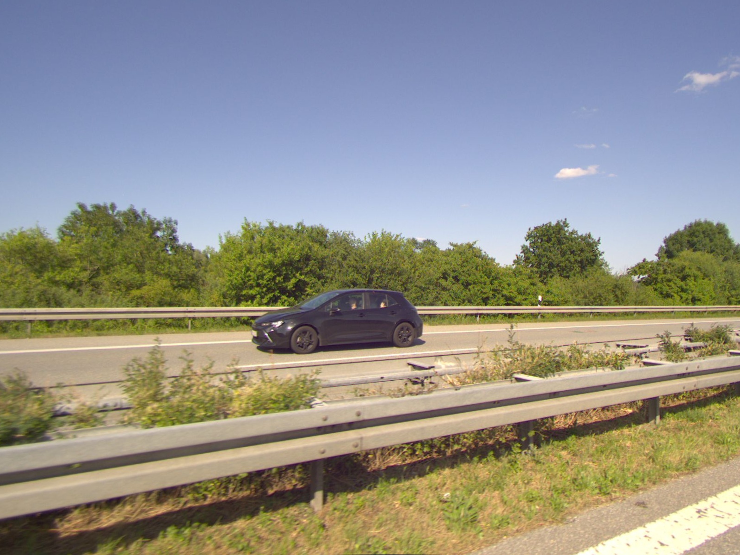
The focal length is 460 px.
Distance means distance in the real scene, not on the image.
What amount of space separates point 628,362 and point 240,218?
17797 millimetres

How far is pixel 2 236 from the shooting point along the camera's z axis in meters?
18.0

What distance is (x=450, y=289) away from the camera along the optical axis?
24410 millimetres

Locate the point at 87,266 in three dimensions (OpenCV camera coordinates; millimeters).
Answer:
(-11594, -438, 19311)

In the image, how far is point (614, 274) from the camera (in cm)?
2962

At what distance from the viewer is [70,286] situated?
17383mm

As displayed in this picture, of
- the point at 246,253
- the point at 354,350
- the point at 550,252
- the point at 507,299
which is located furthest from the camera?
the point at 550,252

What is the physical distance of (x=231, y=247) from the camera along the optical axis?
2005 centimetres

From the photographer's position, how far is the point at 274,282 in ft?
63.0

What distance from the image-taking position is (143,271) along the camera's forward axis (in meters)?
19.0

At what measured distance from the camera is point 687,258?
3469 cm

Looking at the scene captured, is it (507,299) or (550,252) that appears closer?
(507,299)

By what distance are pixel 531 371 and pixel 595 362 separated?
0.99 metres

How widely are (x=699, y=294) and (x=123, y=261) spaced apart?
38716mm

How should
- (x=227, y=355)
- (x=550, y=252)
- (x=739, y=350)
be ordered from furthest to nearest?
(x=550, y=252) > (x=227, y=355) > (x=739, y=350)

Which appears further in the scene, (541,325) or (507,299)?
(507,299)

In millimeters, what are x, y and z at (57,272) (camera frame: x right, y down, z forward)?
(-11873, -193, 17955)

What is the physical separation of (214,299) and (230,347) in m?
7.65

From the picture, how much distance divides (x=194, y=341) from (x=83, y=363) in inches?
124

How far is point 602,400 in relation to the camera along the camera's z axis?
3.99 m

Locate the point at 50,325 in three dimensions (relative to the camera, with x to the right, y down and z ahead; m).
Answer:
(-10.67, 1.55, 15.78)

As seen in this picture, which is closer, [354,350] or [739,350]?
[739,350]

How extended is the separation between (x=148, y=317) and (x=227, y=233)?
638 cm
